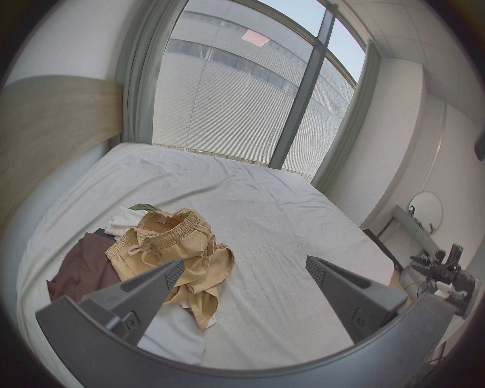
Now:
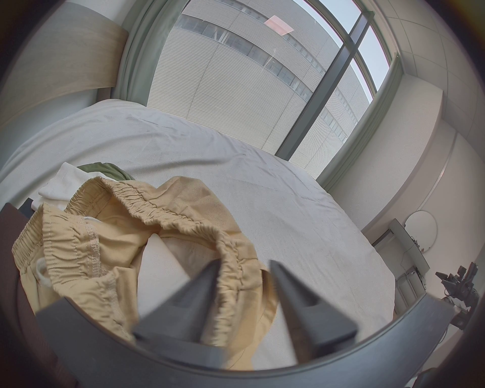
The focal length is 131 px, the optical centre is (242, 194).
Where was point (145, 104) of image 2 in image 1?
[150, 141]
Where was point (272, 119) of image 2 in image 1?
[259, 135]
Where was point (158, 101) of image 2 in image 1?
[161, 138]
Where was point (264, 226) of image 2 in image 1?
[242, 229]
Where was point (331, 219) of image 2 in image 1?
[313, 217]
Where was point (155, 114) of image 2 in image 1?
[161, 152]
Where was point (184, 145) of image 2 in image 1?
[187, 179]
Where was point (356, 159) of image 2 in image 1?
[348, 154]
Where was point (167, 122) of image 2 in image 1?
[171, 159]
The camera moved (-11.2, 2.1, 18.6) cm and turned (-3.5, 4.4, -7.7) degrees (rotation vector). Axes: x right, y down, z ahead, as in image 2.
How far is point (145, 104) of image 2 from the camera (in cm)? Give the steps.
Same point in image 1: (150, 141)
Lens distortion: too large to triangulate
Depth by eye: about 64.9 cm
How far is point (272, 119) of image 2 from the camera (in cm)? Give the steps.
Same point in image 1: (259, 135)
Lens distortion: too large to triangulate
Depth by eye: about 115.7 cm
